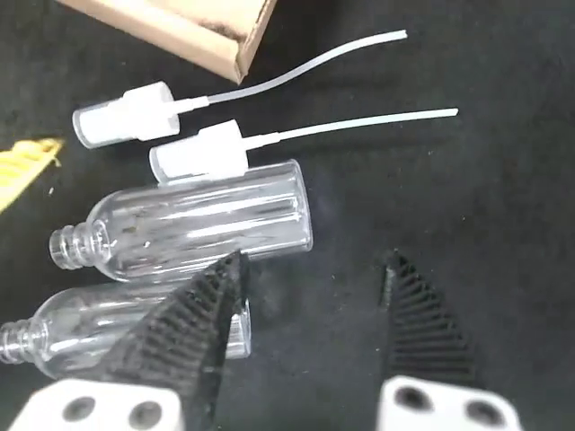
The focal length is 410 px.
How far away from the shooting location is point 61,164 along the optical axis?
0.623 ft

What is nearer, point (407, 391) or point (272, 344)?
point (407, 391)

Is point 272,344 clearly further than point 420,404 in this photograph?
Yes

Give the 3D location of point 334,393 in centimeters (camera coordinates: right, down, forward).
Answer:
(2.8, 9.7, 21.7)

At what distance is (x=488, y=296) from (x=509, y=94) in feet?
0.339

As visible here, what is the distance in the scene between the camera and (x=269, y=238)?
0.162 m

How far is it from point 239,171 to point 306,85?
0.055m

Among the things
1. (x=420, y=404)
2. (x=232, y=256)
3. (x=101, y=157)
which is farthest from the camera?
(x=101, y=157)

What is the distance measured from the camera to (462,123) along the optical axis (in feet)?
0.655

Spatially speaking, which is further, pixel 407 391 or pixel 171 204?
pixel 171 204

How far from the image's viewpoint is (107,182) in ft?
0.632

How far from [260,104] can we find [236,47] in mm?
47

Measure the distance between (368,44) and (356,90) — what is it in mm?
21

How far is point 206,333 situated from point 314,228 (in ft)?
0.367

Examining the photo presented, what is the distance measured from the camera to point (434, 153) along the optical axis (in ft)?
0.658

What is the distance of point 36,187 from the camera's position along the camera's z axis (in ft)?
0.626

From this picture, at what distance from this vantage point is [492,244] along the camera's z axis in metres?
0.212

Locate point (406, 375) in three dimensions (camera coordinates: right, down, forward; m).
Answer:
(0.026, 0.034, 0.084)

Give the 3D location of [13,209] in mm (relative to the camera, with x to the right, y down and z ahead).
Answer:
(-125, -1, 191)

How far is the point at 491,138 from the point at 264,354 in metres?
0.158

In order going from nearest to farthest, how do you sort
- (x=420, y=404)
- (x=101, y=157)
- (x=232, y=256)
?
(x=420, y=404) < (x=232, y=256) < (x=101, y=157)

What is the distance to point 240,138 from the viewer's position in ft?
0.582

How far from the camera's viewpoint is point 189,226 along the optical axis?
0.162m
